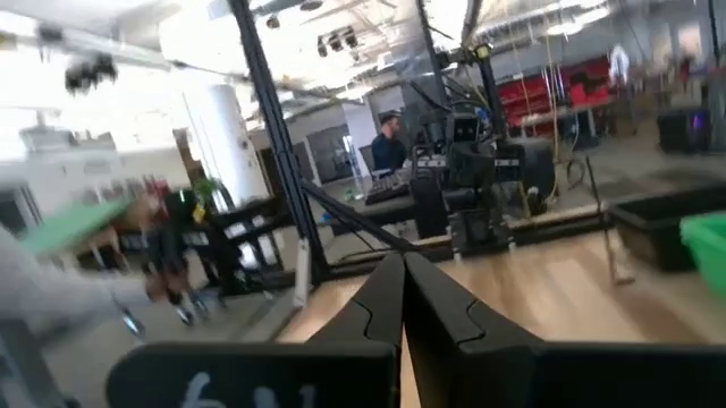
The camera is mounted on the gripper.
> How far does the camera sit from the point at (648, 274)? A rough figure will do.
The camera is 0.4 m from the point at (648, 274).
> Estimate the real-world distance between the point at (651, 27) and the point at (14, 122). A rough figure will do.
Estimated: 6.5 m.
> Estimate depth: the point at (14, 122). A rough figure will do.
Looks like 3.2 m.
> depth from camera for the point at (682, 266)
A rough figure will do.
It's about 0.4 m away.
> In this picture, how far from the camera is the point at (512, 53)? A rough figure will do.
The depth is 4.4 m.
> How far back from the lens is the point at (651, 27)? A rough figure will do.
About 4.2 m from the camera.
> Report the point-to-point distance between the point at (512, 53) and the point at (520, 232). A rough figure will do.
~4.4 m
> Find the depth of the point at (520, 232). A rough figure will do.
Approximately 0.8 m.
